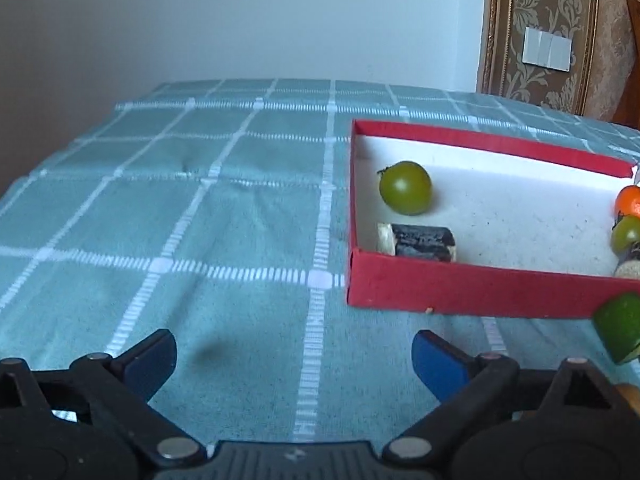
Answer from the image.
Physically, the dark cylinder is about 38 mm in length.
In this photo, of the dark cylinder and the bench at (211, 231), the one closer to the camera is the dark cylinder.
